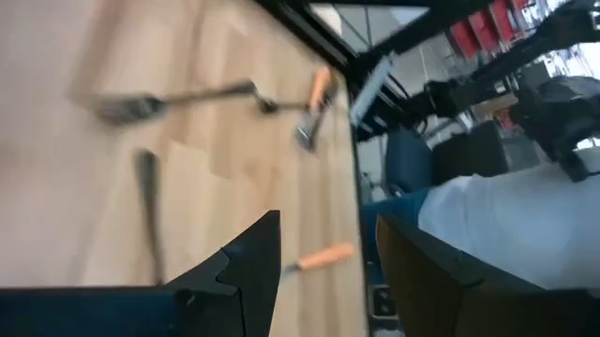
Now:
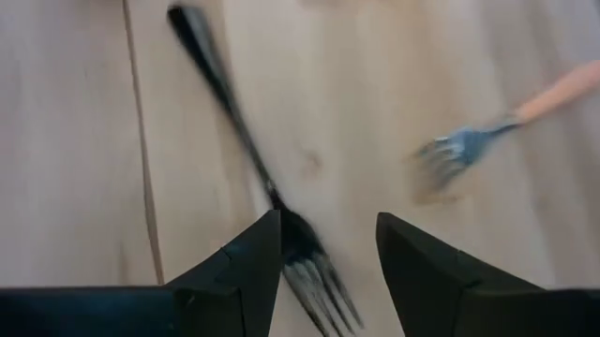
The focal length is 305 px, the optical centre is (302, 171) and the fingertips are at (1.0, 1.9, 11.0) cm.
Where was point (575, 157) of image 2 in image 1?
[326, 296]
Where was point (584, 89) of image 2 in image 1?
[337, 258]
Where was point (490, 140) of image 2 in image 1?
[287, 273]
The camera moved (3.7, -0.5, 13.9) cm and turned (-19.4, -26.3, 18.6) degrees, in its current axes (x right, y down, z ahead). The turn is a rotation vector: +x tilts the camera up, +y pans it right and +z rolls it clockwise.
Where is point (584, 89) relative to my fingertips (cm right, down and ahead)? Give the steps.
Same point in image 1: (337, 258)
Lens distortion: small
Corrected for the turn = (337, 258) rotated by (19.4, 26.3, -18.6) degrees = (508, 115)
Shift in x = 508 - 584 = -76 px
Pixels from centre = 508 - 302 = 206 px
Depth = (focal length · move right - pixels from centre · move ahead) / shift = (305 · 3.7 - 206 · 13.9) / (-76) = (1128.5 - 2863.4) / (-76) = -1734.9 / (-76) = 22.8 cm
Right of the camera ≈ 21.4 cm
Down from the camera ≈ -6.2 cm
From the fingertips = (right, down, depth) - fingertips = (21.4, -6.2, 22.8) - (1.0, 1.9, 11.0) = (20.4, -8.1, 11.8) cm
Is that point where the fingertips would close? no
